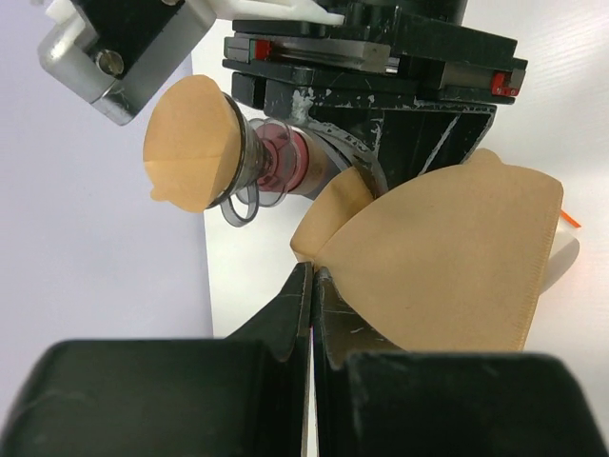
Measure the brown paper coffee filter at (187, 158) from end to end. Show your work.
Real size ≈ 10.7 cm
Endpoints: (172, 202), (215, 83)
Size in the image = √((215 - 172)² + (202 - 83)²) = 127 px
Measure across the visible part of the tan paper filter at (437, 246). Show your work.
Real size ≈ 10.1 cm
Endpoints: (307, 214), (544, 274)
Size in the image = √((544 - 307)² + (274 - 214)²) = 244 px
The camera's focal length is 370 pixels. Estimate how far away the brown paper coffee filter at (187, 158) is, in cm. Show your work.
Distance = focal length × real size / size in the image = 370 × 10.7 / 127 = 31.2 cm
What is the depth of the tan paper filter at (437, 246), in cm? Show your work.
Distance = focal length × real size / size in the image = 370 × 10.1 / 244 = 15.3 cm
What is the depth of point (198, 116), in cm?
30.4
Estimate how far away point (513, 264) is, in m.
0.156
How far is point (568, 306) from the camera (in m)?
0.340
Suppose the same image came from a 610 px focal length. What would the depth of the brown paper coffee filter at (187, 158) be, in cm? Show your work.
Distance = focal length × real size / size in the image = 610 × 10.7 / 127 = 51.4 cm
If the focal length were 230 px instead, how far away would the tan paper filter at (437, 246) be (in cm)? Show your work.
Distance = focal length × real size / size in the image = 230 × 10.1 / 244 = 9.5 cm
